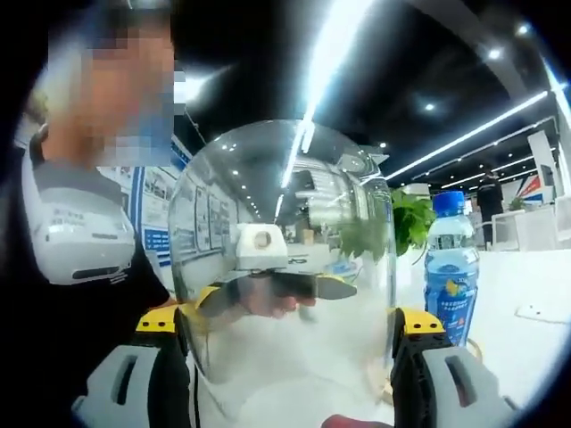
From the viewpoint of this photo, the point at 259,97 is 2.19 m away.
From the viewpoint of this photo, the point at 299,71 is 1.77 m away.
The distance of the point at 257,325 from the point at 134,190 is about 2.02 m.
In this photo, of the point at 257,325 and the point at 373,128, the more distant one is the point at 373,128.
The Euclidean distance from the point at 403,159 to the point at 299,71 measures 3.31 m.
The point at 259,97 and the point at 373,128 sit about 2.06 m from each other.
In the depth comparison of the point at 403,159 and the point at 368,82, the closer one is the point at 368,82.
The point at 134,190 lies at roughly 1.34 m from the camera.
